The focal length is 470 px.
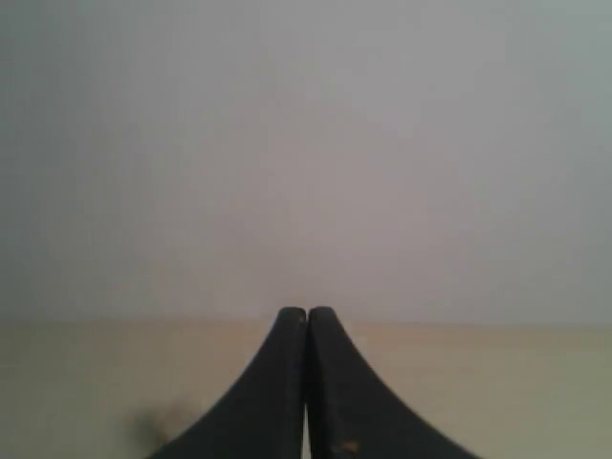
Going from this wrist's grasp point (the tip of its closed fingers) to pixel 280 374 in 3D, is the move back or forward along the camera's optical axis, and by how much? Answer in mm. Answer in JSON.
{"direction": "back", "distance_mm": 35}

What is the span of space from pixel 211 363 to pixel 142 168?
0.932 feet

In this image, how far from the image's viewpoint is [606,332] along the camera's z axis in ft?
1.982

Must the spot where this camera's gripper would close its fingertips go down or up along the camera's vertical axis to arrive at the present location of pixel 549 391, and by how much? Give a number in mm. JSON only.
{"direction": "down", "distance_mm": 173}

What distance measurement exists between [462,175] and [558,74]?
0.140m

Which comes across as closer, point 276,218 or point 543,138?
point 543,138

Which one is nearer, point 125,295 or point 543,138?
point 543,138

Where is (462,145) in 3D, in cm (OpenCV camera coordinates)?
(17.6, -7.4, 53.0)

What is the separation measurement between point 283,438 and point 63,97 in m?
0.611

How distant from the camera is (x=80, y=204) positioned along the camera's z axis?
65.1 centimetres

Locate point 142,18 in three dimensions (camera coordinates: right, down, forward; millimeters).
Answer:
(-173, -208, 510)

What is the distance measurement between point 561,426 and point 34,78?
0.713 metres

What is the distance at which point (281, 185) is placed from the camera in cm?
59.8

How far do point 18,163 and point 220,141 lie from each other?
11.08 inches

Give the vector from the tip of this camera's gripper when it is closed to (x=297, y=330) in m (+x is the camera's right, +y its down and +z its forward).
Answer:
(-0.001, -0.006, -0.018)

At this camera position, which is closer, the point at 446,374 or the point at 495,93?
the point at 495,93

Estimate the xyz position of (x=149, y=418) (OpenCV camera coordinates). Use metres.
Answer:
(-0.195, 0.259, 0.599)

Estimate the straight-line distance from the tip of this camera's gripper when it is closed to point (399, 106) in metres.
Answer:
0.437

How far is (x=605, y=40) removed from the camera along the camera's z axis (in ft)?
1.457

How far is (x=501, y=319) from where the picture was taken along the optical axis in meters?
0.651

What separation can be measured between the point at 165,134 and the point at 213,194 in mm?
96

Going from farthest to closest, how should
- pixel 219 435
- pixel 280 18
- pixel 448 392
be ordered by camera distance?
1. pixel 448 392
2. pixel 280 18
3. pixel 219 435

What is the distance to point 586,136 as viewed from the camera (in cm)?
49.9

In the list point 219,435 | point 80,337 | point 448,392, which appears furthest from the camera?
point 80,337

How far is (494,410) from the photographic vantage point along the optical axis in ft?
1.749

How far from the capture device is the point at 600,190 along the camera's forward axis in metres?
0.528

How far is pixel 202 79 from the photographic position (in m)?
0.538
